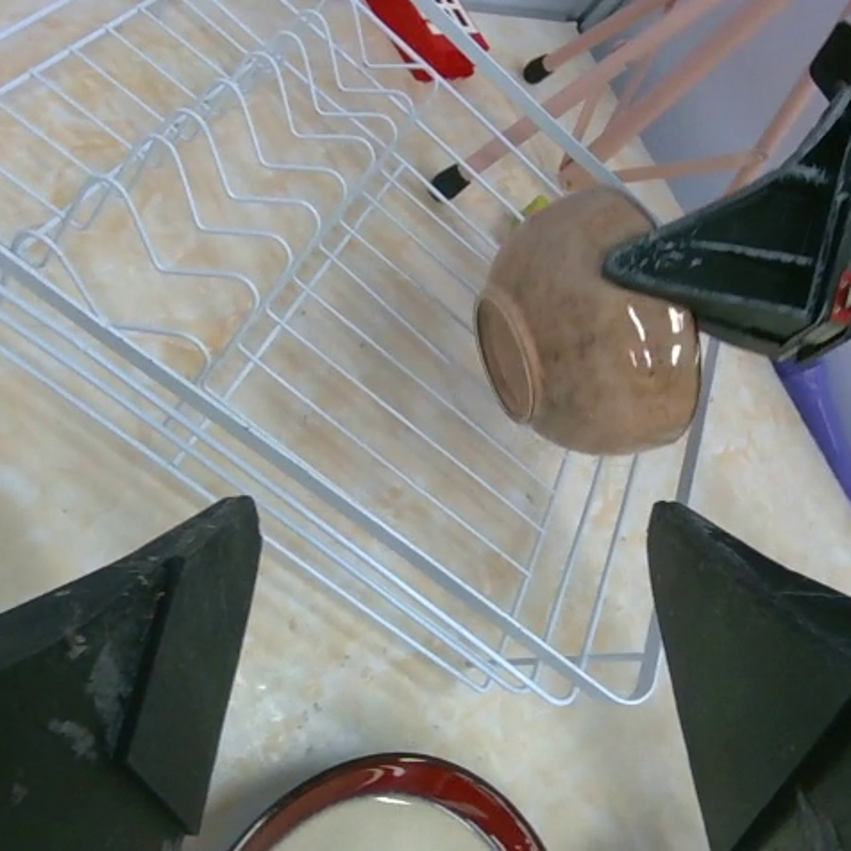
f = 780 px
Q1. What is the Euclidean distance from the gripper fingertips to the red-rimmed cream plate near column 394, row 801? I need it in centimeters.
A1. Close to 24.2 centimeters.

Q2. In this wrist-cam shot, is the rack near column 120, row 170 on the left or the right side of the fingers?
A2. Confirmed: left.

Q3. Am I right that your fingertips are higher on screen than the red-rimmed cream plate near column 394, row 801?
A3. Yes.

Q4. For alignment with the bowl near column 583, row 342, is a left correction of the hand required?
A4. No.

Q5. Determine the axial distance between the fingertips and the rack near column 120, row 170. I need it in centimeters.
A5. Roughly 28.5 centimeters.

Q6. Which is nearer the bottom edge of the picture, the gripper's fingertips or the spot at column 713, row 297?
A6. The gripper's fingertips are nearer the bottom of the picture than the spot at column 713, row 297.

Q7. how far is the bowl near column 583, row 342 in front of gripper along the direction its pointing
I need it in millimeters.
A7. The bowl near column 583, row 342: 150 millimeters.

